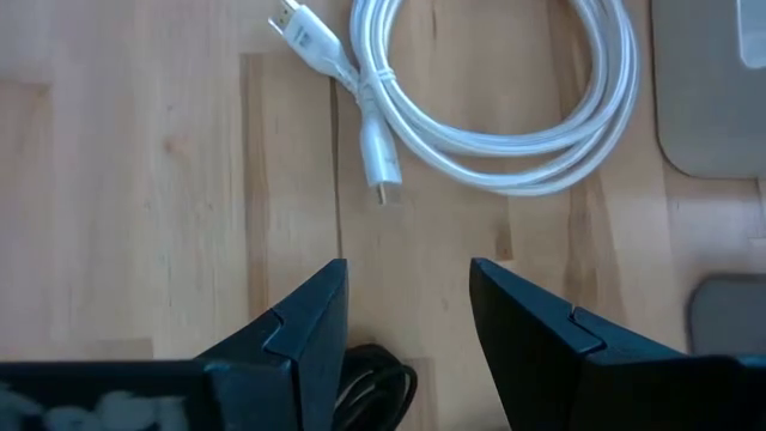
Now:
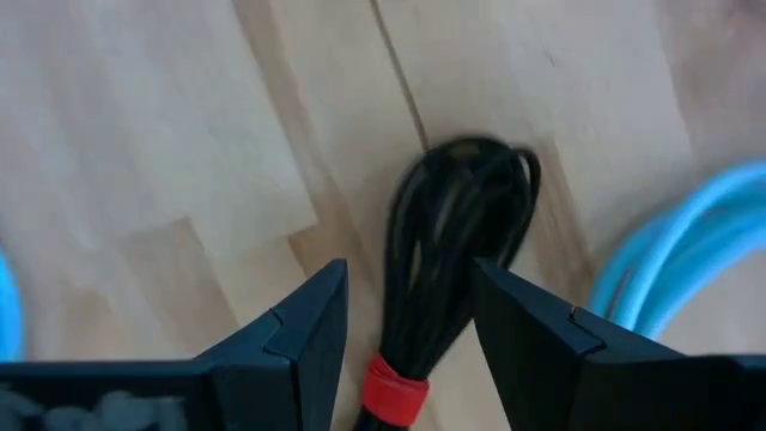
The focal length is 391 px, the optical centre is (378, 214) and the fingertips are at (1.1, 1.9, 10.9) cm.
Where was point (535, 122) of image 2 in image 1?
[425, 347]
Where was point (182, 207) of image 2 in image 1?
[149, 329]
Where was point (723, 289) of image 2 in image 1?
out of view
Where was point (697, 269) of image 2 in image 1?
out of view
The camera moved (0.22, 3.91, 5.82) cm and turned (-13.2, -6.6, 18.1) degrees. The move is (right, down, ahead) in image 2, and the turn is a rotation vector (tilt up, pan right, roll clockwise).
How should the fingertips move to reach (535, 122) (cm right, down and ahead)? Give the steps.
Same point in image 1: (425, 347)
Lens distortion: small
Corrected for the turn = (425, 347) rotated by (13.2, 6.6, -18.1) degrees = (493, 228)
Shift in y = 228 - 122 = 106 px
Pixels from centre = 228 - 214 = 14 px
Depth = (focal length × move down - pixels from centre × move ahead) / shift = (391 × 3.91 - 14 × 5.82) / 106 = (1528.81 - 81.48) / 106 = 1447.33 / 106 = 13.7 cm
Right of the camera = (x - centre x) × depth / focal length = (535 - 378) × 13.7 / 391 = 5.5 cm
Down from the camera = (y - centre y) × depth / focal length = (122 - 214) × 13.7 / 391 = -3.2 cm
From the fingertips = (right, down, depth) - fingertips = (5.5, -3.2, 13.7) - (1.1, 1.9, 10.9) = (4.4, -5.1, 2.8) cm
Between the fingers? no
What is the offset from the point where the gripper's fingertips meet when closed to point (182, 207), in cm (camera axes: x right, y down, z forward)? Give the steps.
Same point in image 1: (149, 329)
Lens distortion: small
Corrected for the turn = (149, 329) rotated by (13.2, 6.6, -18.1) degrees = (244, 285)
Shift in y = 285 - 207 = 78 px
Pixels from centre = 285 - 214 = 71 px
Depth = (focal length × move down - pixels from centre × move ahead) / shift = (391 × 3.91 - 71 × 5.82) / 78 = (1528.81 - 413.22) / 78 = 1115.59 / 78 = 14.3 cm
Right of the camera = (x - centre x) × depth / focal length = (182 - 378) × 14.3 / 391 = -7.2 cm
Down from the camera = (y - centre y) × depth / focal length = (207 - 214) × 14.3 / 391 = -0.3 cm
From the fingertips = (right, down, depth) - fingertips = (-7.2, -0.3, 14.3) - (1.1, 1.9, 10.9) = (-8.3, -2.2, 3.4) cm
Between the fingers? no
